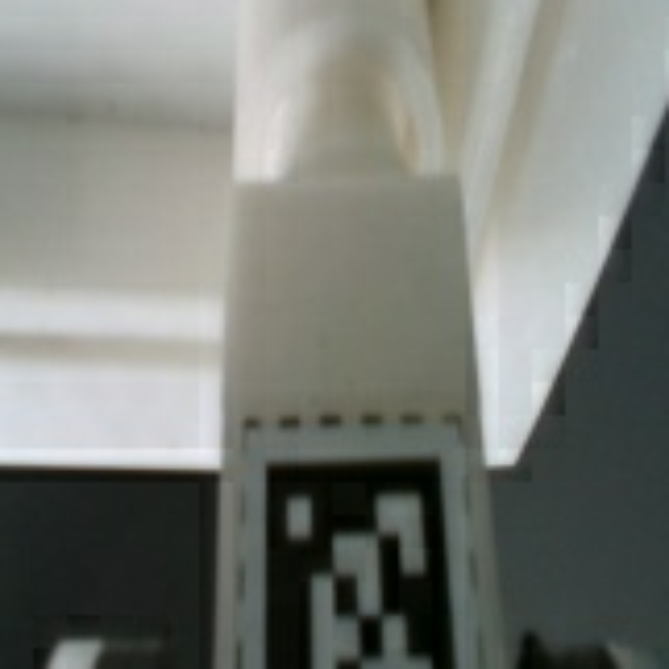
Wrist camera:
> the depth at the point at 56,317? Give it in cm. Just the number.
12
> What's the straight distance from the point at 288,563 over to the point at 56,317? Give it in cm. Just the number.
7
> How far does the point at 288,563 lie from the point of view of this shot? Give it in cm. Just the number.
7
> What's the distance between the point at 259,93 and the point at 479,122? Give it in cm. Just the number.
3
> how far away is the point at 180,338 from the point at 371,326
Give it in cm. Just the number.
5
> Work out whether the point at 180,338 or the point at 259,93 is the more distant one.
point at 180,338
